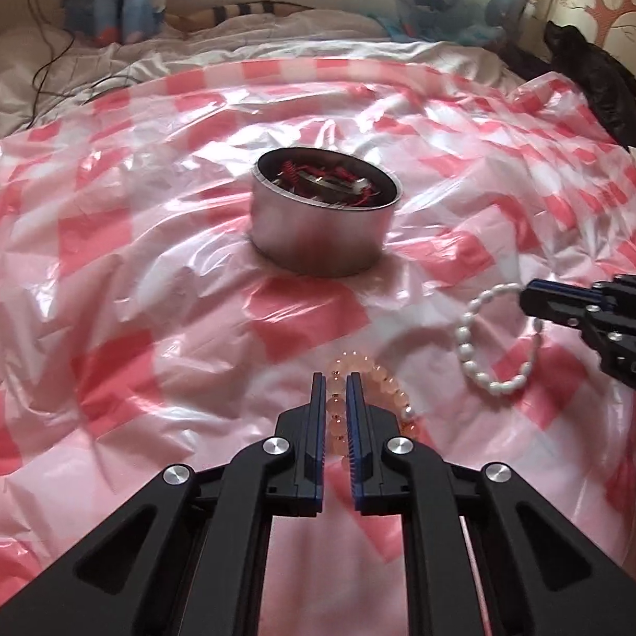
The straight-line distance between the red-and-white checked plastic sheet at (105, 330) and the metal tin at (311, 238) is 13 centimeters.
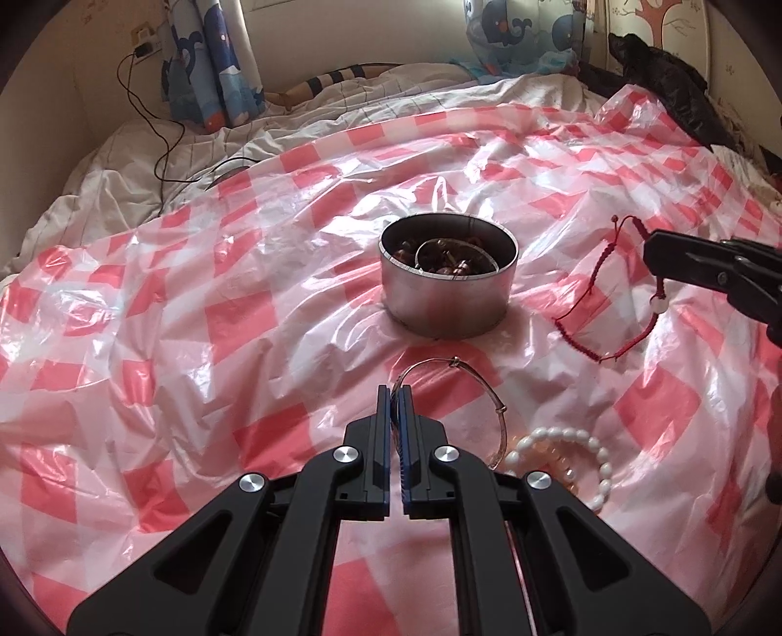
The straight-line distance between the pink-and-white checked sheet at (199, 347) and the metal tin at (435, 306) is 17 centimeters.
